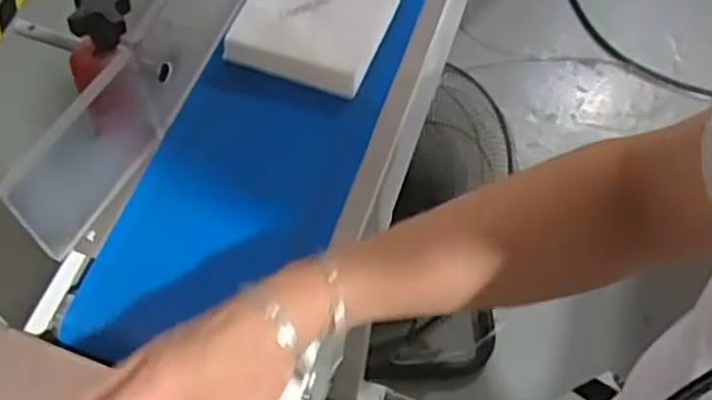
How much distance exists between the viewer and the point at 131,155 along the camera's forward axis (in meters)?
0.53

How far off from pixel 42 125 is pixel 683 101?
1454 mm

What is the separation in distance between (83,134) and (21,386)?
0.17 meters

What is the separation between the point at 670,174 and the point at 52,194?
38.8 cm

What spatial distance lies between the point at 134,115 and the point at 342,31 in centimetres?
19.3

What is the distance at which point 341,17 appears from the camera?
0.61 m

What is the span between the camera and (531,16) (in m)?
1.73

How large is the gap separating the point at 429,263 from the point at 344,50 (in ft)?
0.87

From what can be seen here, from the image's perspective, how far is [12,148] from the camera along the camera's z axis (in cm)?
164.6

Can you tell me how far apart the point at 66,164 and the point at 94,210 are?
0.05 m

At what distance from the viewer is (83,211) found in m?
0.51

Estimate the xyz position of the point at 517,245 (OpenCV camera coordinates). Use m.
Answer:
(0.087, 0.024, 0.391)

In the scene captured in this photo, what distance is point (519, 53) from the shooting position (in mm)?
1680

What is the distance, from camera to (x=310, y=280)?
1.265ft

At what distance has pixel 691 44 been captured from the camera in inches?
66.97

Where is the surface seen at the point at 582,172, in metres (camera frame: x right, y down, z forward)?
(0.125, -0.015, 0.402)

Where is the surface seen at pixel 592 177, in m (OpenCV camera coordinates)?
(0.130, -0.013, 0.401)

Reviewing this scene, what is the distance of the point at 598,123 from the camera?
1526 mm
